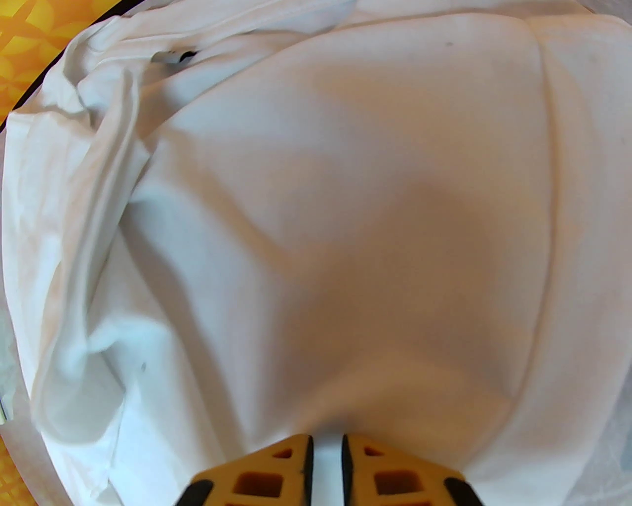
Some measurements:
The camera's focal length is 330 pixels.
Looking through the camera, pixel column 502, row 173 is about 8.5 centimetres away.
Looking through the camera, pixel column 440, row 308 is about 9.2 centimetres away.
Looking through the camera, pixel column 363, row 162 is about 9.7 centimetres away.
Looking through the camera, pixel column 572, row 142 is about 7.6 centimetres away.
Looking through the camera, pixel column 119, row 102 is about 11.3 centimetres away.
